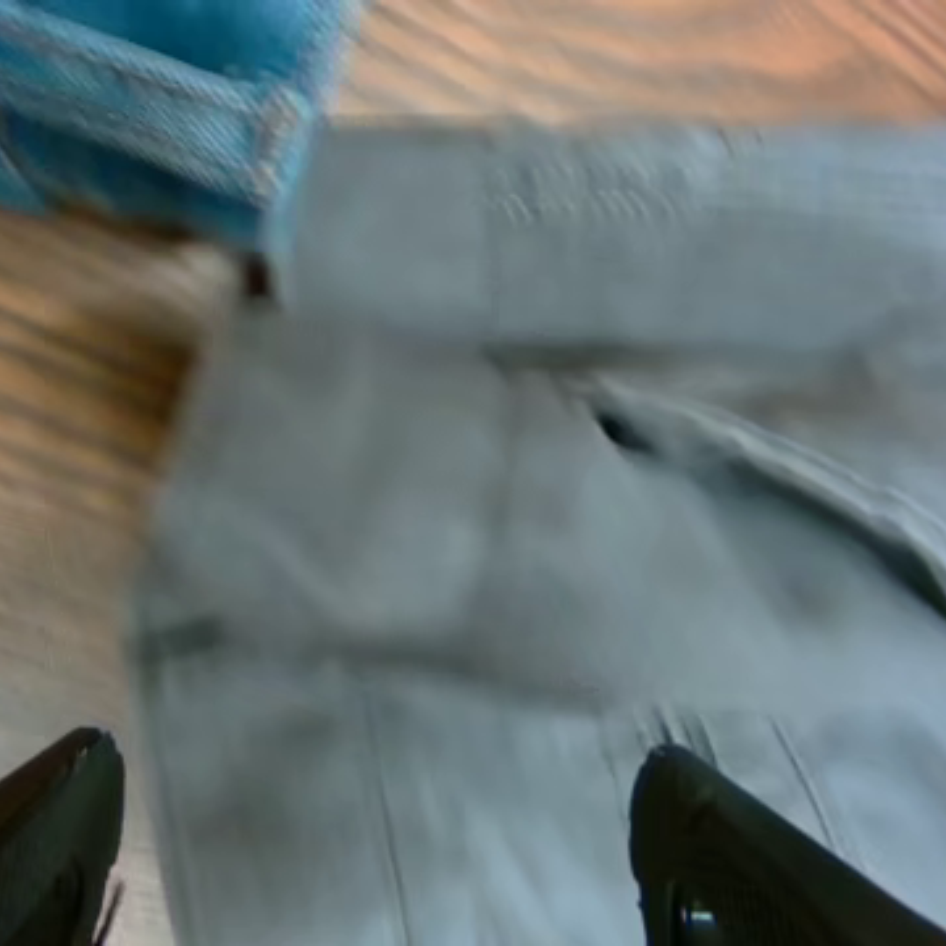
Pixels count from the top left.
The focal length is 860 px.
Relative to where the hand is now, is the grey cloth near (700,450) left or right?
Answer:
right
How far must you still advance to be level with the grey cloth?
Answer:
around 10.4 cm
